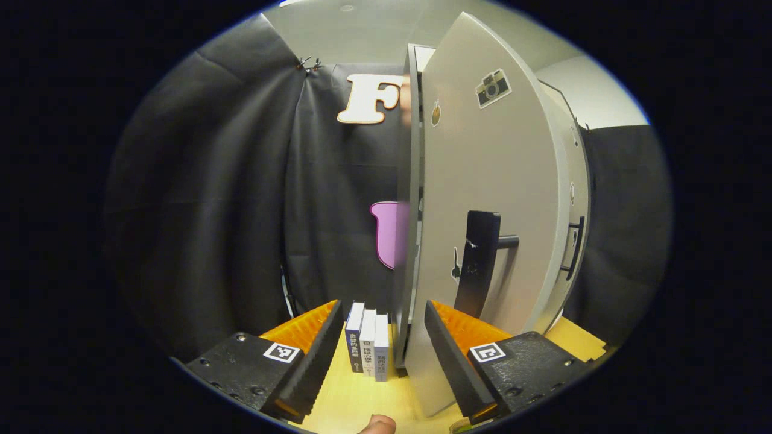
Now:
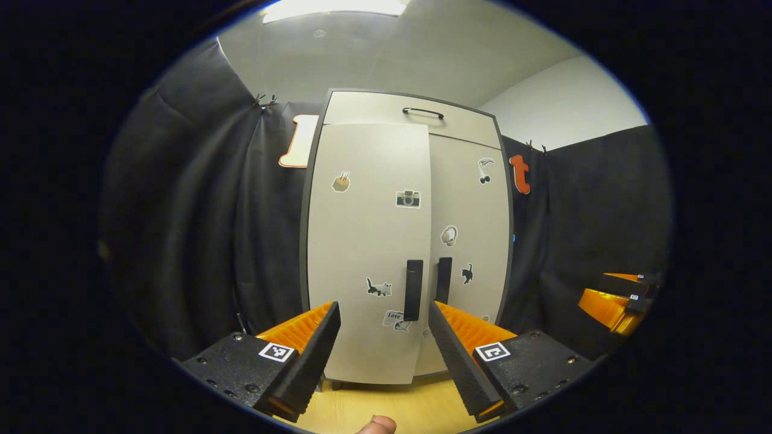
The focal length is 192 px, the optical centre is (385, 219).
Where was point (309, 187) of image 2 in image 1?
[416, 129]
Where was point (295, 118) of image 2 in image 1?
[349, 77]
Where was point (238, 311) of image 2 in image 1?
[285, 288]
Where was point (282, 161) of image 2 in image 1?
[341, 118]
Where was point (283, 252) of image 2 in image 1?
[343, 217]
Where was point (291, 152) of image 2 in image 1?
[349, 109]
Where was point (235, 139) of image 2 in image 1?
[282, 96]
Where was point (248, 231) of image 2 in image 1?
[301, 195]
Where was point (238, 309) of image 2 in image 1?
[285, 286]
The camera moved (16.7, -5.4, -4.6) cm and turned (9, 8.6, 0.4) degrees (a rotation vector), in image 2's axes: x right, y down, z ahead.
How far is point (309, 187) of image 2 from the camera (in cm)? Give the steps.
Match in image 1: (416, 129)
Lens distortion: too large to triangulate
Depth ≈ 38.2 cm
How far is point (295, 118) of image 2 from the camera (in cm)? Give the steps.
Match in image 1: (349, 77)
Lens distortion: too large to triangulate
Depth ≈ 72.1 cm
